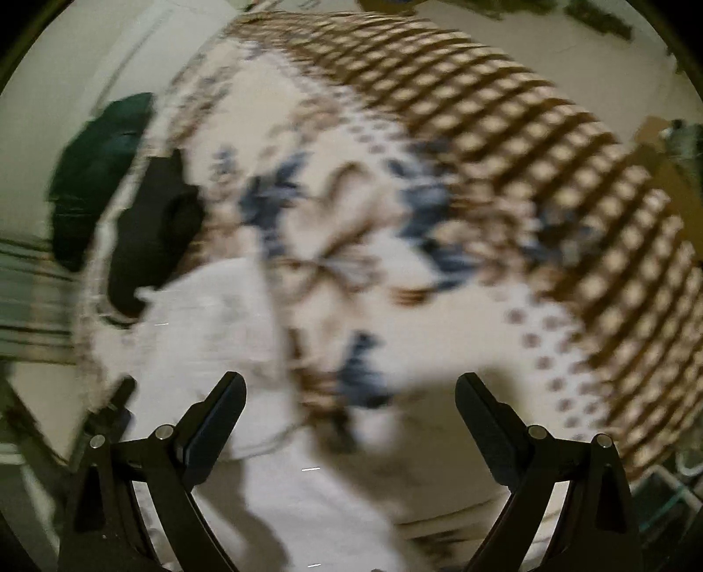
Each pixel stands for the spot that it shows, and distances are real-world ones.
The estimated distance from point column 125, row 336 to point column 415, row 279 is 65 centimeters.
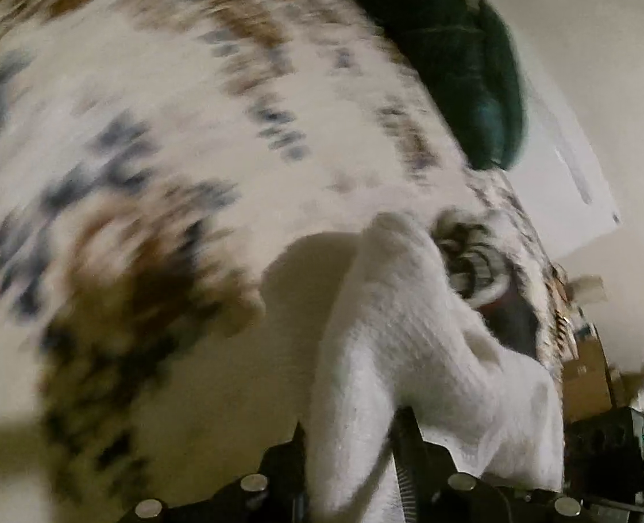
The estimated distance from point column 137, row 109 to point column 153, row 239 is 13 centimeters.
